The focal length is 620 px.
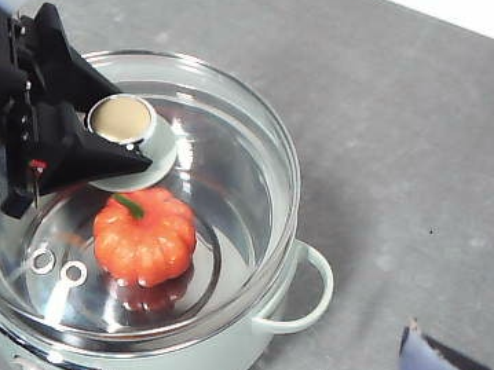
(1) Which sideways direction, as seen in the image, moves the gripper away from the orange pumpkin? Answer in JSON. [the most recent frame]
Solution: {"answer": "right"}
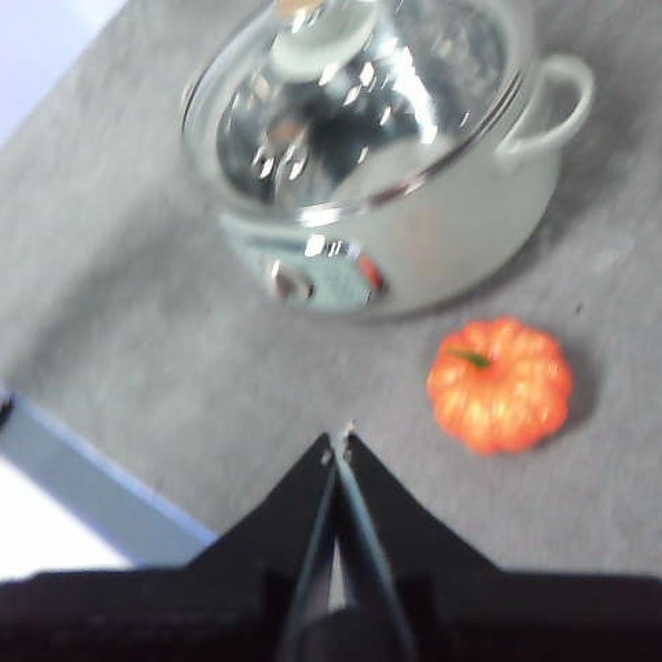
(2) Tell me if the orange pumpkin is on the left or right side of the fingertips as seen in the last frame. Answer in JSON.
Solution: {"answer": "right"}
